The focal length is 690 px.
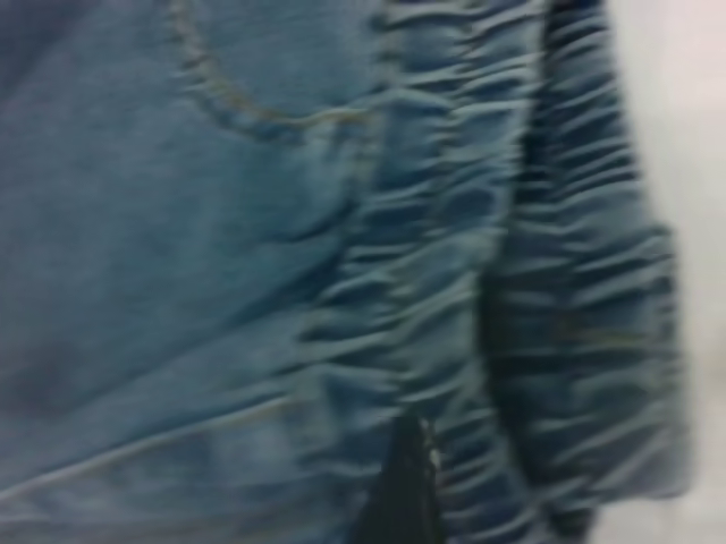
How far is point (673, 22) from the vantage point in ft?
0.671

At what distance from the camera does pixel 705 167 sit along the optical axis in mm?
192

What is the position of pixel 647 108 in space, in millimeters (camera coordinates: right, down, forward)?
(84, -49, 202)

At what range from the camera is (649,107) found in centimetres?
20.2

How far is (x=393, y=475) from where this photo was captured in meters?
0.103

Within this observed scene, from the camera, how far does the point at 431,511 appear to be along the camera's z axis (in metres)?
0.094

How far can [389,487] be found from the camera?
10.0 cm

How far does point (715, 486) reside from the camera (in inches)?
6.96

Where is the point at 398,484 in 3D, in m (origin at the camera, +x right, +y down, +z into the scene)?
(0.006, 0.030, 0.100)

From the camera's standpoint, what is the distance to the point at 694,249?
0.619 ft

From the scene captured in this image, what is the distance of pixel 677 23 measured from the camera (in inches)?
8.02
